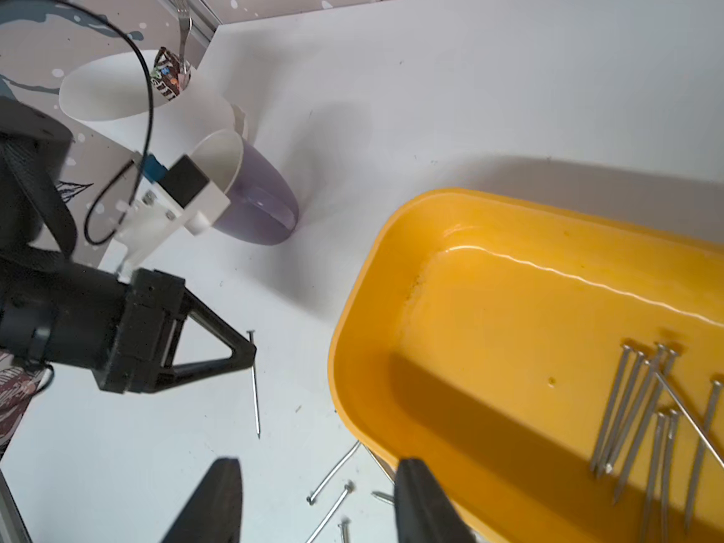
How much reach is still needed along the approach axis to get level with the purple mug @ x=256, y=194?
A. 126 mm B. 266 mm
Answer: B
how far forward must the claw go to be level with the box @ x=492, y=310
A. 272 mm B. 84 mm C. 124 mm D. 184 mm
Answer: D
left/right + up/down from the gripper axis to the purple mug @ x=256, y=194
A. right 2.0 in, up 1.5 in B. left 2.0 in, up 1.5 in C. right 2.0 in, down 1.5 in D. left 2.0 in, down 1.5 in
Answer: D
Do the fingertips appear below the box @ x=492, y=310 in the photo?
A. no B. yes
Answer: B
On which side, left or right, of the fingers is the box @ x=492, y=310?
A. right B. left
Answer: A
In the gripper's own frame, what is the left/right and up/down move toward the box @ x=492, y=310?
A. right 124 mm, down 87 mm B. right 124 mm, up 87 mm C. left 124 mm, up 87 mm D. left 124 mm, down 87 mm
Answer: A
